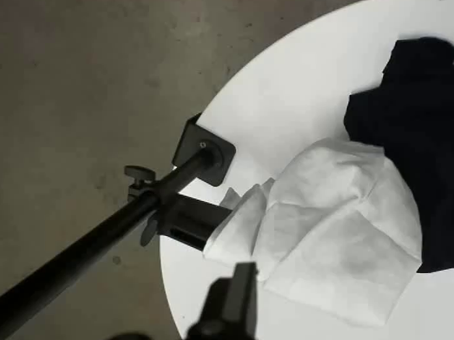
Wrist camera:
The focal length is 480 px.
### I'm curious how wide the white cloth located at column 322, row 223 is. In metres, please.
It's about 0.210 m across.

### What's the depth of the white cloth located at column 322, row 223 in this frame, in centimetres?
Roughly 53.4 cm.

